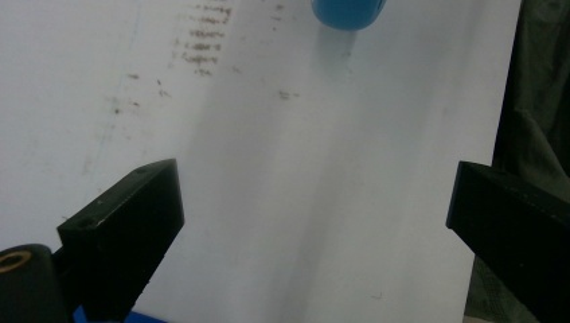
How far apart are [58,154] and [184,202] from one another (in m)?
0.114

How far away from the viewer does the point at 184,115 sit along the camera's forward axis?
230 mm

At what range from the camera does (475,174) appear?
3.26 inches

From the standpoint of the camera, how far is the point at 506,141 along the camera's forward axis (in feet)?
1.088

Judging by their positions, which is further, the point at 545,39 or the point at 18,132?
the point at 545,39

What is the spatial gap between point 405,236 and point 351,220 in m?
0.040

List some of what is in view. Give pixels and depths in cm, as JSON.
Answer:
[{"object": "marked sheet", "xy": [303, 167], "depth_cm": 22.0}]

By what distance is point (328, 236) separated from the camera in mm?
213

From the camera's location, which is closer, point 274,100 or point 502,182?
point 502,182

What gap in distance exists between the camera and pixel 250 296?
0.690ft

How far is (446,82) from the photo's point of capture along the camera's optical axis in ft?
0.725

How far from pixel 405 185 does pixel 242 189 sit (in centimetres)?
12.1

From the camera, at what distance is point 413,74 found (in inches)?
8.79

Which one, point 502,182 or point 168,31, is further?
point 168,31

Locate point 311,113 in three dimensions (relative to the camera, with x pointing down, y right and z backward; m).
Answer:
(-0.036, 0.021, -0.224)

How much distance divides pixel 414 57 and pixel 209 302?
241 mm

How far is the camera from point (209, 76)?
0.763ft

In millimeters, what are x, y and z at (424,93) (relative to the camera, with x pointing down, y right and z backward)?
(-51, 107, -221)
